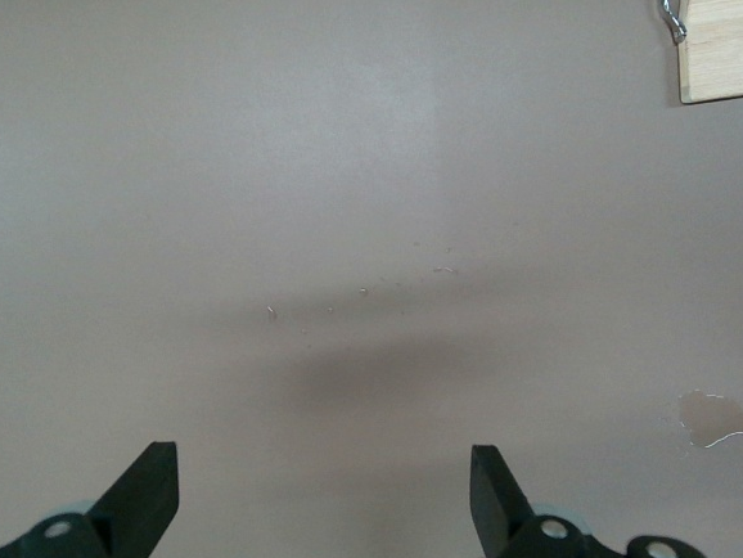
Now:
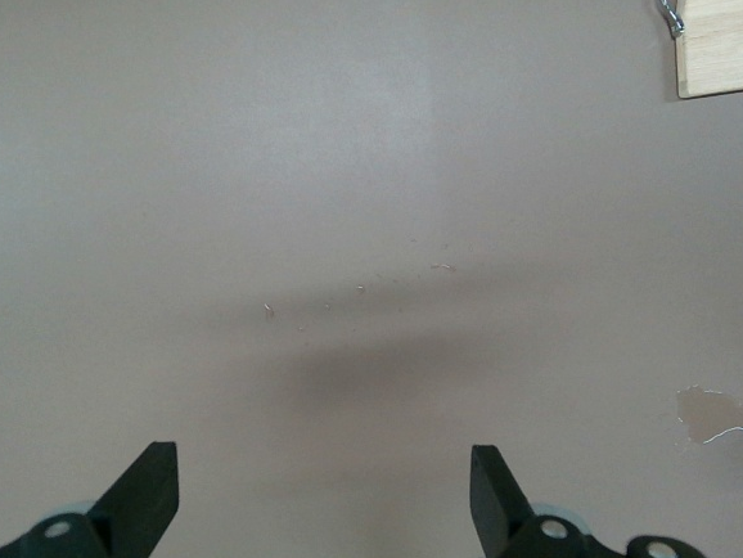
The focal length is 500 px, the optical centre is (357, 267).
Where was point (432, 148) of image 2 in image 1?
[436, 152]
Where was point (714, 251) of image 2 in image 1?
[716, 255]
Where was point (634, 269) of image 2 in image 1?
[636, 273]
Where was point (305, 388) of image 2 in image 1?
[307, 391]
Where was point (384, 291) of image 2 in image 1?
[387, 294]
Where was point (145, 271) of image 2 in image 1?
[149, 273]
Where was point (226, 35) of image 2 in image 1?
[232, 38]
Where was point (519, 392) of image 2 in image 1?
[522, 396]
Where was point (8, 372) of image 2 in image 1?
[11, 373]
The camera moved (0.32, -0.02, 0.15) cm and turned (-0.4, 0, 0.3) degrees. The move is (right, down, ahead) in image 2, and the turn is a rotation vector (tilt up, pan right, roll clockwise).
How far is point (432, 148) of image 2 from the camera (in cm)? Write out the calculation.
In image 1: (436, 152)
Lens distortion: small
Corrected for the turn = (436, 152) rotated by (0.4, 0, -0.3) degrees = (436, 148)
Shift in x = 436 - 432 = 4 px, too small to triangulate
Estimated depth ≈ 51.6 cm
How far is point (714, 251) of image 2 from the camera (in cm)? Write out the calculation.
In image 1: (716, 255)
Lens distortion: small
Corrected for the turn = (716, 255) rotated by (0.4, 0, -0.3) degrees = (716, 250)
Shift in x = 716 - 714 = 2 px, too small to triangulate
Estimated depth ≈ 52.8 cm
